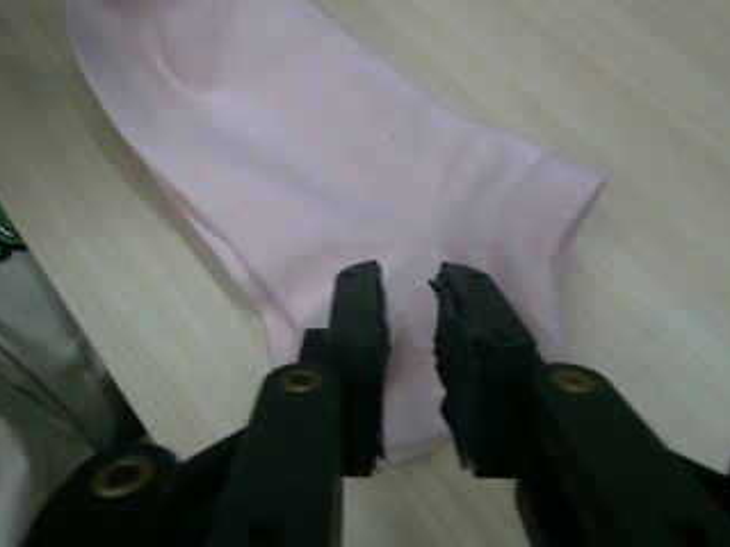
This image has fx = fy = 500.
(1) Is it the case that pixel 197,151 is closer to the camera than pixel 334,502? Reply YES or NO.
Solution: NO
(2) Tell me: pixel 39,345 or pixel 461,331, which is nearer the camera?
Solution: Pretty sure it's pixel 461,331.
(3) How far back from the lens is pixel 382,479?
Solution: Roughly 0.140 m from the viewpoint.
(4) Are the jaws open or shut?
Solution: Slightly open
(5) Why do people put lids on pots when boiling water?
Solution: A lid traps heat, so the water boils faster.
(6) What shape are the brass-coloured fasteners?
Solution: Round
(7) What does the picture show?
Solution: A pale pink sock lies on a light wood-grain surface beneath a black two-jawed gripper.
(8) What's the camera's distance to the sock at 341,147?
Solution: Maybe 0.156 m.
